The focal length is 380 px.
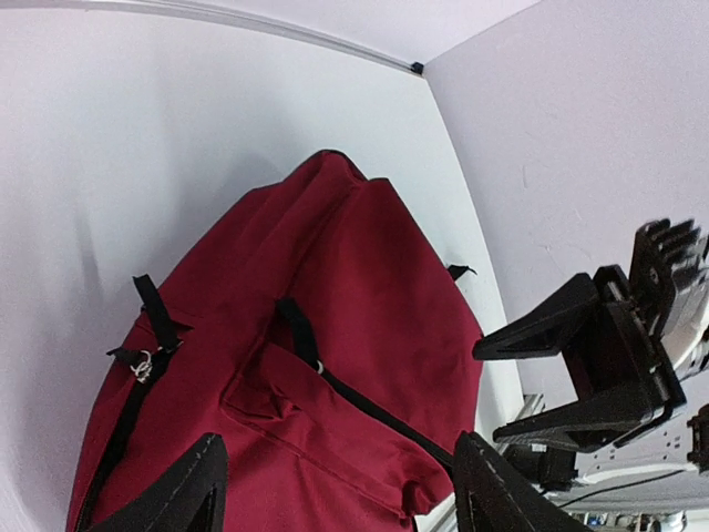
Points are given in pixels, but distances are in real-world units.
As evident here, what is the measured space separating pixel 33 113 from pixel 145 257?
162 mm

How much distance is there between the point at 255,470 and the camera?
0.554ft

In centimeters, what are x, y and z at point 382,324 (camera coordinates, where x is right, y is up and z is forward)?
(2.3, -3.9, 22.5)

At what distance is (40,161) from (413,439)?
33.6cm

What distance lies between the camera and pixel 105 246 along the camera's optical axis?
25.2 cm

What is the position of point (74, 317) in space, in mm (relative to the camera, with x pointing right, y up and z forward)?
(-196, -42, 224)

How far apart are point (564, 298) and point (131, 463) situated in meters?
0.240

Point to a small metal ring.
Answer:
[142, 367]

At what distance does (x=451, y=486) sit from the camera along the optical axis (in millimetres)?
235

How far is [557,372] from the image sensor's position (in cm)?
66.4

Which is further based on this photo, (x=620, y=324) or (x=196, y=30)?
(x=196, y=30)

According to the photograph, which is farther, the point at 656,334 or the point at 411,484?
the point at 411,484

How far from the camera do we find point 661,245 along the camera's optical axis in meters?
0.120

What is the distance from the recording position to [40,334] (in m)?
0.203

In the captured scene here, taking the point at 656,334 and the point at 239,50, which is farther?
the point at 239,50

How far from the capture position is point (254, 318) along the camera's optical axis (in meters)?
0.193

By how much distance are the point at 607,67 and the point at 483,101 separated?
0.259 metres

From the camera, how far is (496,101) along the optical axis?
2.140 ft
